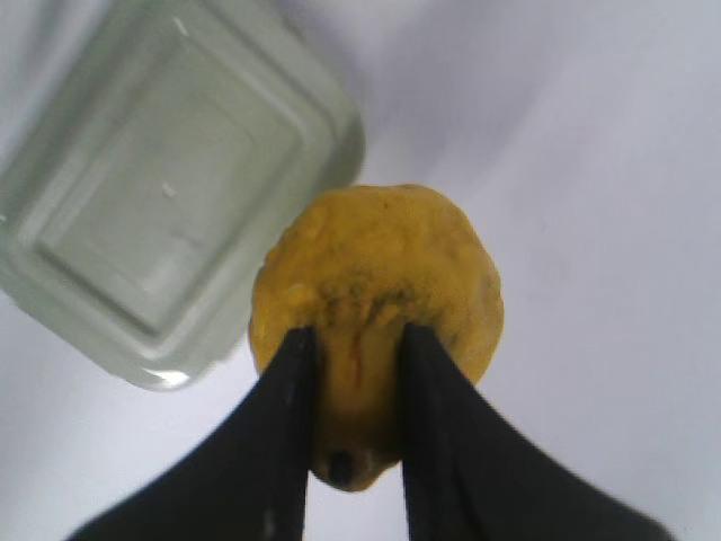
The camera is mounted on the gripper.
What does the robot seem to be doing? It seems to be gripping a lumpy yellow-orange object, perhaps to pick it up or move it.
The sage-green lunch box lid at [170, 182] vs the point at [377, 283]: how much deeper into the scene is the first? Use centimetres. approx. 13.5 cm
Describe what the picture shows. Two dark gripper fingers are at a lumpy yellow-orange object that looks like a fruit or vegetable, above a pale surface with a grayish-green, rounded rectangular container or lid on it.
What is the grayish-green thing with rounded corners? It looks like a shallow plastic container or a lid.
